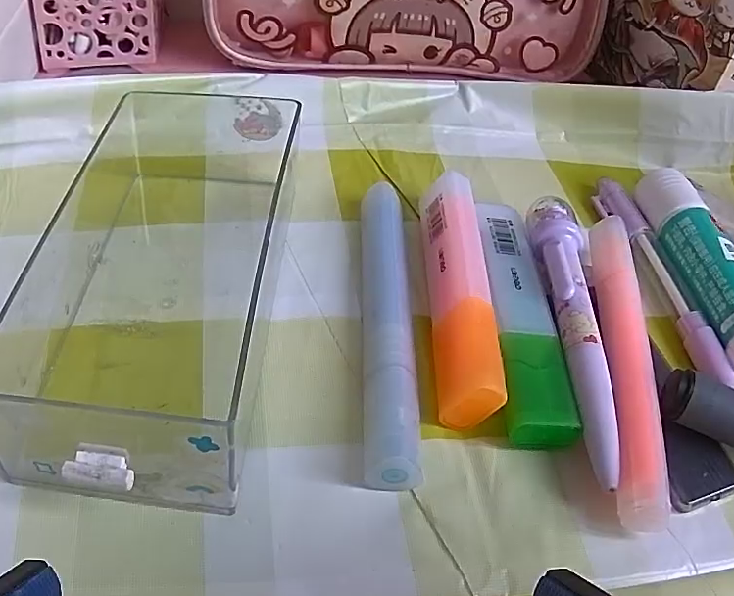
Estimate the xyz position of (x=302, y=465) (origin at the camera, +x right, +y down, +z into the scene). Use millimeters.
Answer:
(-19, 50, 214)

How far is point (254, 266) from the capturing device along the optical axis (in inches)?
10.88

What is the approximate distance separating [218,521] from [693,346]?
0.617ft

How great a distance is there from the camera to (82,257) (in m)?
0.271

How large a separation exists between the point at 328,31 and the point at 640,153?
0.579ft

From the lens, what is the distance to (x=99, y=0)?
36.5 centimetres

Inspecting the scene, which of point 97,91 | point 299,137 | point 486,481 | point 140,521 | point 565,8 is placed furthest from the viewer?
point 565,8

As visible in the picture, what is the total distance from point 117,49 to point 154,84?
0.089m

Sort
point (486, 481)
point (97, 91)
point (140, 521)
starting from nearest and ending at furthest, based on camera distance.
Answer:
point (140, 521), point (486, 481), point (97, 91)

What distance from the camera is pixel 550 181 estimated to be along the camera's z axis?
347 millimetres

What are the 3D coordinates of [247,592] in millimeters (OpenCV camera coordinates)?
(-31, 78, 182)

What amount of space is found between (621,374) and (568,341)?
0.85 inches

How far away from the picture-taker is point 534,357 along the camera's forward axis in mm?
238

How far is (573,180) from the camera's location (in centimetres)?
35.1

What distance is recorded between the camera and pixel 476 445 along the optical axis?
22.5 centimetres

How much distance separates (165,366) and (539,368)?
12.4 centimetres

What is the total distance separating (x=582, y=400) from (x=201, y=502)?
0.123 metres

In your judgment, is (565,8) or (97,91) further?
(565,8)

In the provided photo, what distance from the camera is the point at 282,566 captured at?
0.621 ft

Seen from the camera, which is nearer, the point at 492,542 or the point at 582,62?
the point at 492,542

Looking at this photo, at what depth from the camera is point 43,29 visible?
367mm

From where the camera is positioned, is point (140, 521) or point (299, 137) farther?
point (299, 137)

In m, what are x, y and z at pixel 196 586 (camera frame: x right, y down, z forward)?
(-0.045, 0.077, 0.181)
